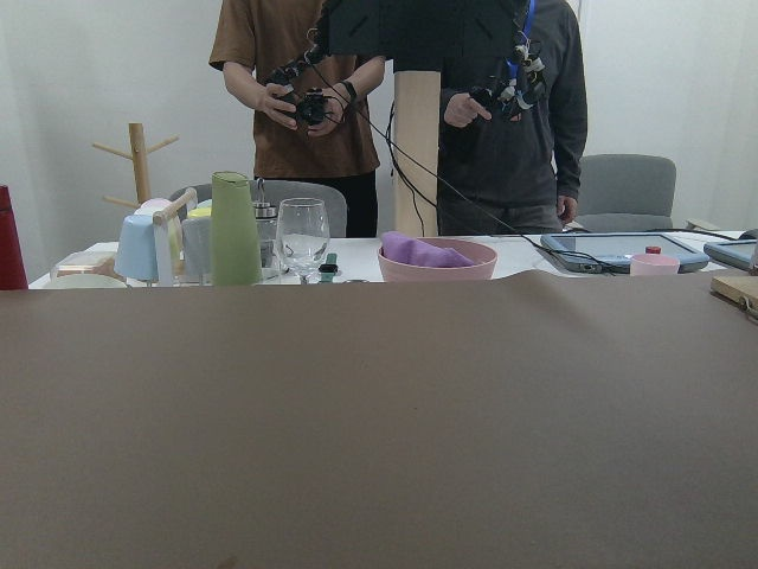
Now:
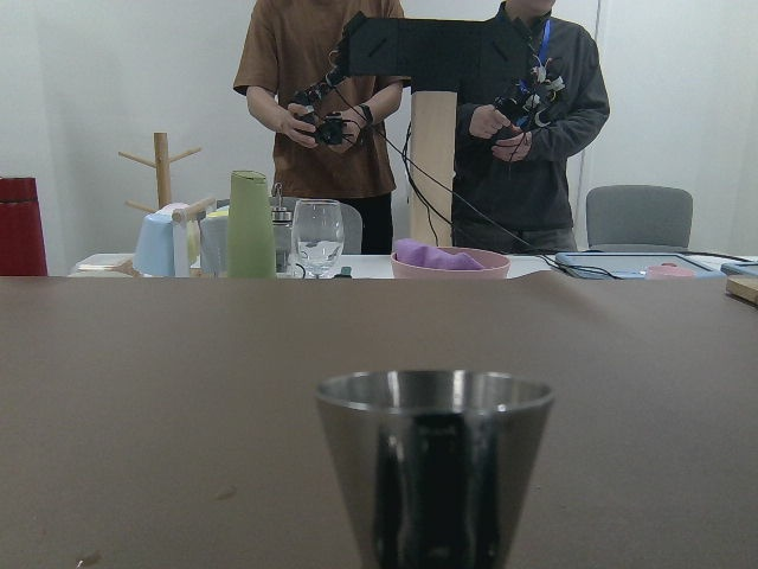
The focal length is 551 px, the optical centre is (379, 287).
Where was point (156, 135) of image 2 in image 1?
[132, 126]
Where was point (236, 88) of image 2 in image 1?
[212, 63]
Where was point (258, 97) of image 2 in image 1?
[235, 74]
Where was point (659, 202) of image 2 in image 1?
[642, 171]
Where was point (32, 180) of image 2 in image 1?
[5, 189]
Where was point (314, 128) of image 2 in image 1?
[294, 107]
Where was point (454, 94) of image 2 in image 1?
[437, 74]
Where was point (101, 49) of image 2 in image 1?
[68, 20]
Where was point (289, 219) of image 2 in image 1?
[273, 216]
